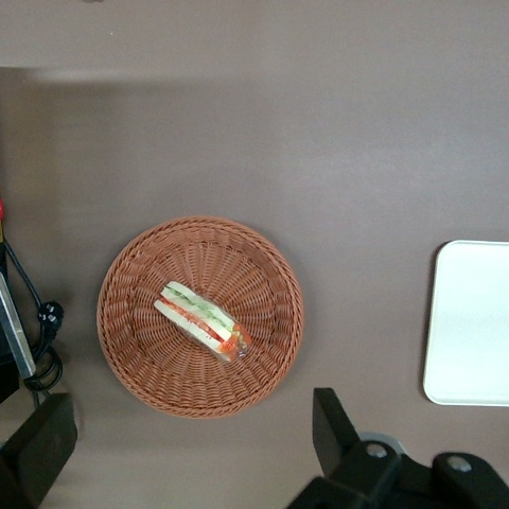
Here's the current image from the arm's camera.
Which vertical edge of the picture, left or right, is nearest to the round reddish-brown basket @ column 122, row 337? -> left
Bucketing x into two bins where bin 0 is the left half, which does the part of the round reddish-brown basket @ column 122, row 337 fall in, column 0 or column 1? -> column 0
